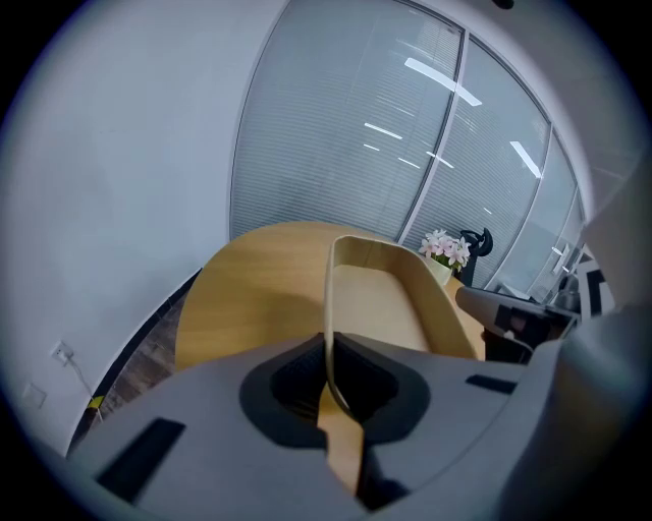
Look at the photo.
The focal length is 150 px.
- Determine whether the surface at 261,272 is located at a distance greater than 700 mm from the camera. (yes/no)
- no
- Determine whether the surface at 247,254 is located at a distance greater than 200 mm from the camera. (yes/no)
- yes
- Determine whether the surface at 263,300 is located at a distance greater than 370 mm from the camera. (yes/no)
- no
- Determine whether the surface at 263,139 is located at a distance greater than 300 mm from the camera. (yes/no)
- yes
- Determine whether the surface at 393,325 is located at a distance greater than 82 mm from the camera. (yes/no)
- yes
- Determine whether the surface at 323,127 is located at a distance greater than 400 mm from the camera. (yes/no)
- yes
